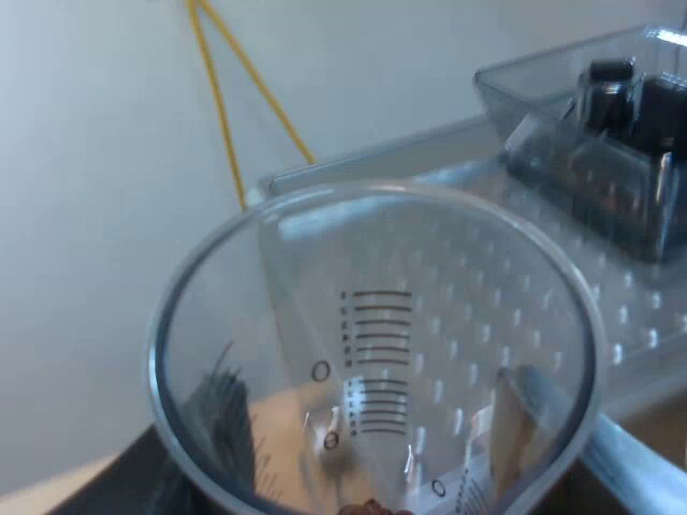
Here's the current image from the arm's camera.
Of the spot at 136,210 and the spot at 582,440, the camera is closer to the spot at 582,440.
The spot at 27,437 has a depth from the camera of 1.15m.
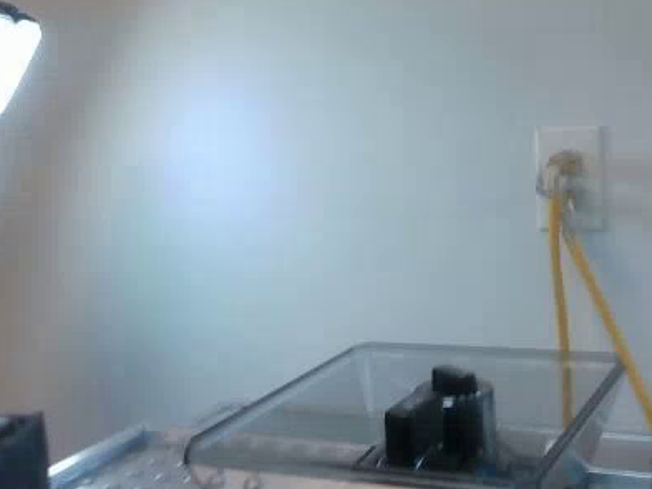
Of the spot at 0,156 and the spot at 420,65, the camera is closer to the spot at 420,65.
The spot at 248,213 has a depth from the camera of 1.33m.
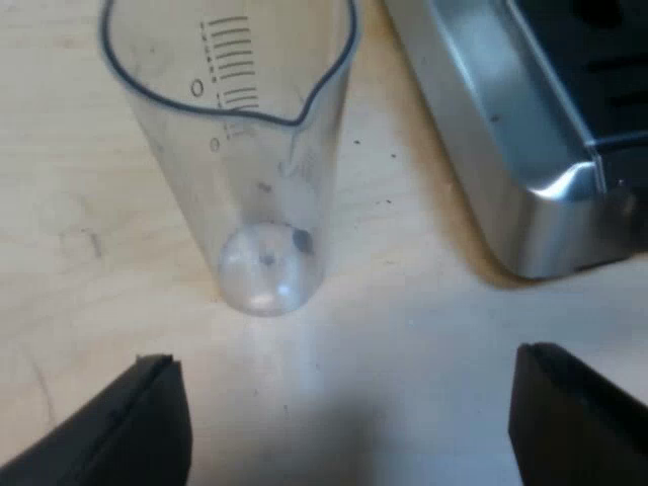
Of the spot at 199,165 and the espresso machine @ 505,152, the camera is closer to the spot at 199,165.
The tabletop @ 405,334 has a depth from the camera of 0.22m.
